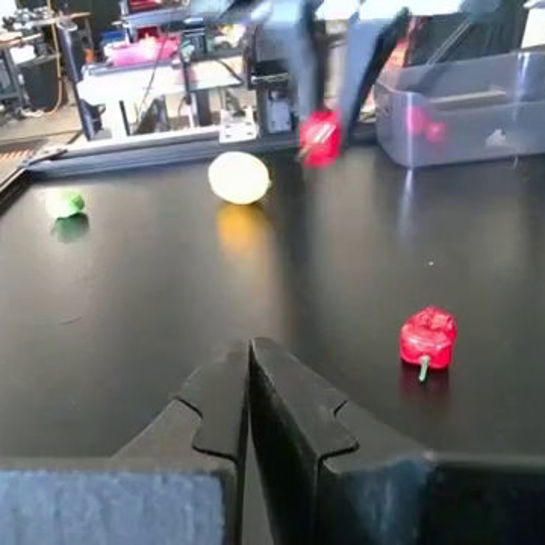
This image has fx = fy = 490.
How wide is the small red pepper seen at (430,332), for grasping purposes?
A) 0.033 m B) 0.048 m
A
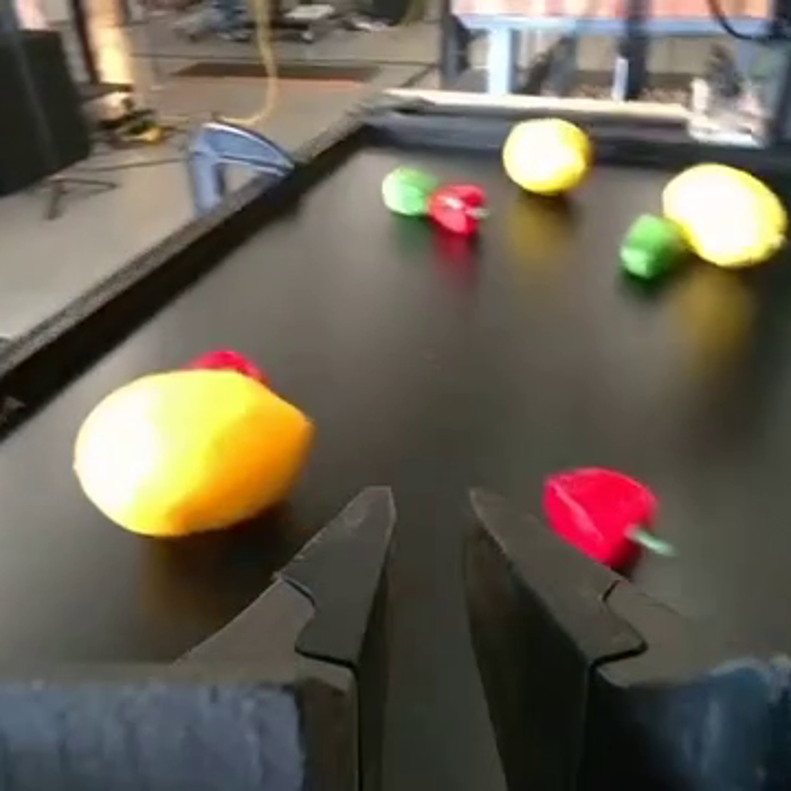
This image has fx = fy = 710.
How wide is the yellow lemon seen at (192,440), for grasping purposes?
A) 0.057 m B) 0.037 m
A
